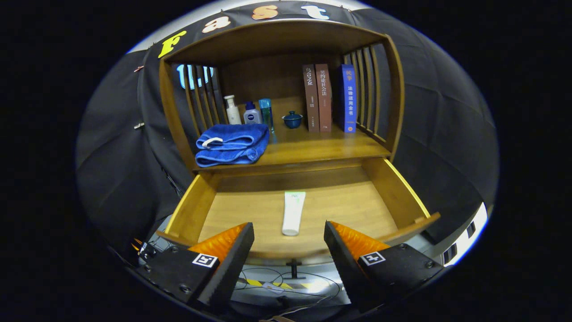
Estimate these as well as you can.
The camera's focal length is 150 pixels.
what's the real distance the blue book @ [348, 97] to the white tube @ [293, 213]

16.0 in.

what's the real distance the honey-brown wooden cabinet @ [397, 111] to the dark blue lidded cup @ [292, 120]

13.3 in.

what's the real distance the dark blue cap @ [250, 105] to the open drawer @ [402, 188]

20.9 in.

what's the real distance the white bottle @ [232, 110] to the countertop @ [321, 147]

13.2 in.

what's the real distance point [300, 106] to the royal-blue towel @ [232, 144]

14.3 in.

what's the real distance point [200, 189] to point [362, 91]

23.7 in.

